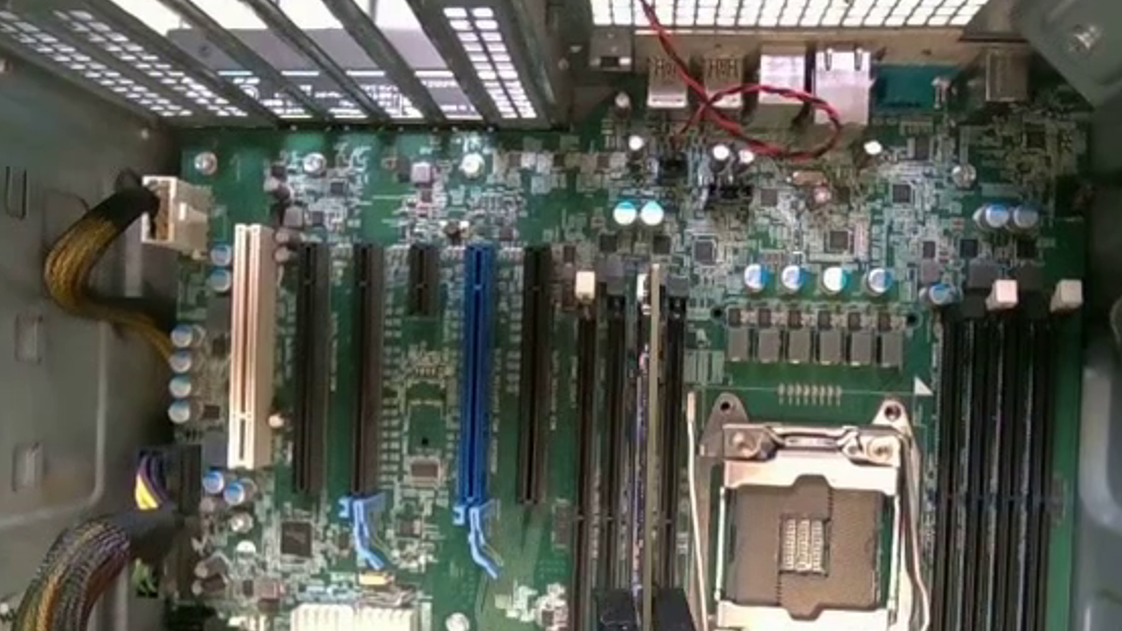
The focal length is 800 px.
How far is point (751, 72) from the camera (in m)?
0.267
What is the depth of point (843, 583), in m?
0.274
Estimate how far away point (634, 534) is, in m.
0.281
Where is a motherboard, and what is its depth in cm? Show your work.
Location: (500, 378)
Edges: (174, 419), (1078, 398)
Size in pixels = sqrt((1078 - 174)^2 + (419 - 398)^2) = 904 px
Real size: about 31.5 cm
Distance from the camera = focal length * real size / size in pixels = 800 * 31.5 / 904 = 27.9 cm
